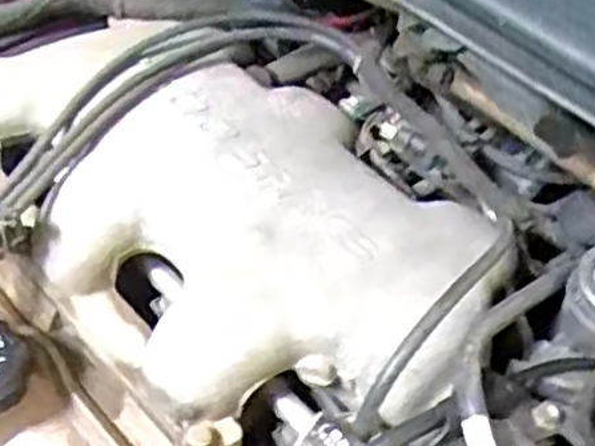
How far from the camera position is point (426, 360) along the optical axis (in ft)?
1.48

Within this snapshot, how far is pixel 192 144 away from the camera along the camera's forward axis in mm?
515

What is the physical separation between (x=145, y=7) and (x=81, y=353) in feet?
0.86

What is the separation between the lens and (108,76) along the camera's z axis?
537mm

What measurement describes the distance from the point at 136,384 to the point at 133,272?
7.9 cm

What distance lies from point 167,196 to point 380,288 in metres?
0.13

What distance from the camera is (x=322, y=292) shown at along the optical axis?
1.498 ft

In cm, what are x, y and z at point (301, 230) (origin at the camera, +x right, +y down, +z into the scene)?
(0.2, 0.4, 48.1)

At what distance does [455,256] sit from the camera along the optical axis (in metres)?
0.49

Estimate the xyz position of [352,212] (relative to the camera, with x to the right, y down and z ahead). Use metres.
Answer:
(0.031, -0.006, 0.492)

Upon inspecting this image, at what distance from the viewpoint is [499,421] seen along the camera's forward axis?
16.54 inches

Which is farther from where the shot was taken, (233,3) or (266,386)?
(233,3)

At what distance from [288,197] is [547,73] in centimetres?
19.3

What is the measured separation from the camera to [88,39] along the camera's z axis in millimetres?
585

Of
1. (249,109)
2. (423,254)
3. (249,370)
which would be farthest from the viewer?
(249,109)

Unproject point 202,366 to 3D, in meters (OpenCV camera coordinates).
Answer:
(-0.050, 0.076, 0.449)

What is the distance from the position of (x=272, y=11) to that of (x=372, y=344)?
0.994 feet

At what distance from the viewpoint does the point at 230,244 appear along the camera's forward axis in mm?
478

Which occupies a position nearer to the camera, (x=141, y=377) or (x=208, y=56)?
(x=141, y=377)

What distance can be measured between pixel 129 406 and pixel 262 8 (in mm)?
326

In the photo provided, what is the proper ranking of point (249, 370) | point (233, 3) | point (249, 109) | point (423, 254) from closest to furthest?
point (249, 370)
point (423, 254)
point (249, 109)
point (233, 3)

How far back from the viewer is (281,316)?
445 mm

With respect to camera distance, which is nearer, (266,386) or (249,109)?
(266,386)
